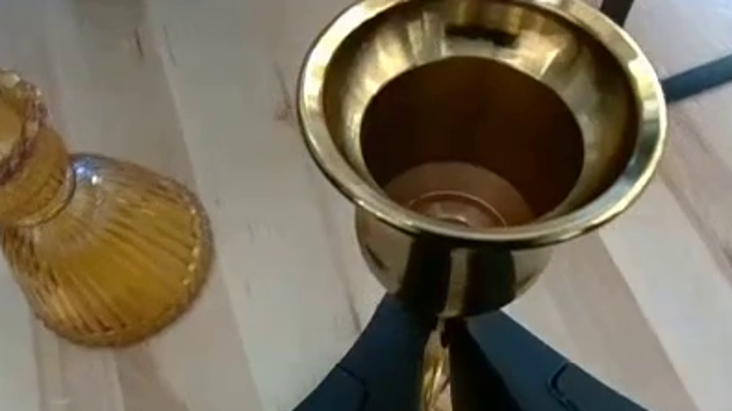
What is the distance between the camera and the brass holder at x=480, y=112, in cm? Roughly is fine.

10 centimetres

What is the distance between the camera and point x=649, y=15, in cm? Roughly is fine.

26 centimetres

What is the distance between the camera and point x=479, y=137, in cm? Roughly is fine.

10 centimetres

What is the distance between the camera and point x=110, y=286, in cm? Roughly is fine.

20 centimetres

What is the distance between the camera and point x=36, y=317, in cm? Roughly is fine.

22 centimetres

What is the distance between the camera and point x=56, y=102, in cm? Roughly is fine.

26 centimetres

